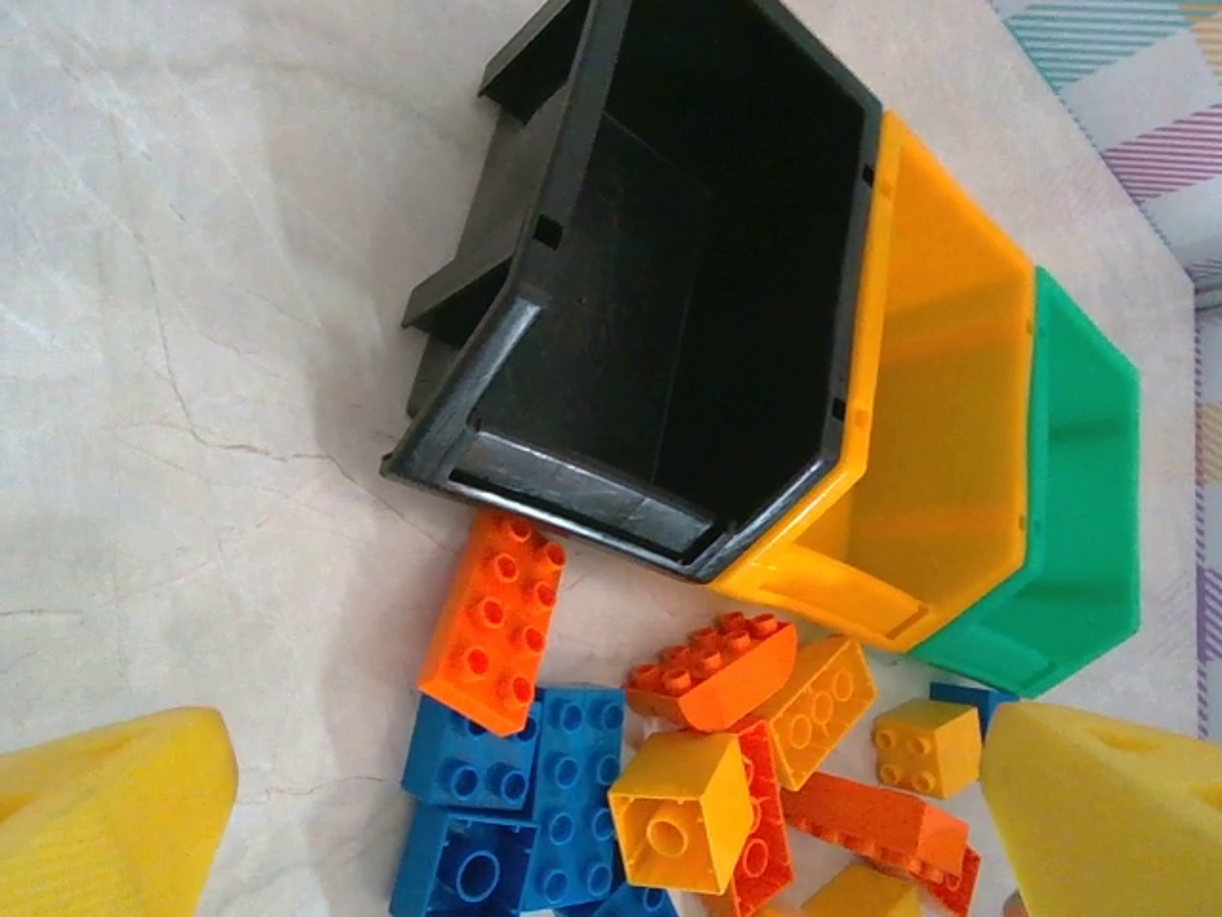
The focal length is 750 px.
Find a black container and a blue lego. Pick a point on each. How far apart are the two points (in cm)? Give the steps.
Black container: at (631, 386), depth: about 28.5 cm
Blue lego: at (461, 765), depth: about 20.6 cm
Difference in the image plane: about 12.3 cm
Depth difference = 28.5 - 20.6 = 7.9 cm
Straight-line distance = sqrt(difference in the image plane^2 + depth difference^2) = sqrt(12.3^2 + 7.9^2) = 14.6 cm
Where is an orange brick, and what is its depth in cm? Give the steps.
Location: (489, 639)
Opposite edges: (445, 605), (545, 639)
Size in pixels = sqrt((545 - 445)^2 + (639 - 605)^2) = 106 px
Real size: about 3.1 cm
Depth = focal length * real size / size in pixels = 750 * 3.1 / 106 = 21.9 cm
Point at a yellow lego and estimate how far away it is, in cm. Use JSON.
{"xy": [680, 801], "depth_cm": 22.6}
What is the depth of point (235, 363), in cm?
20.4
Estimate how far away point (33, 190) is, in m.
0.181
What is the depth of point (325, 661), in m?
0.210
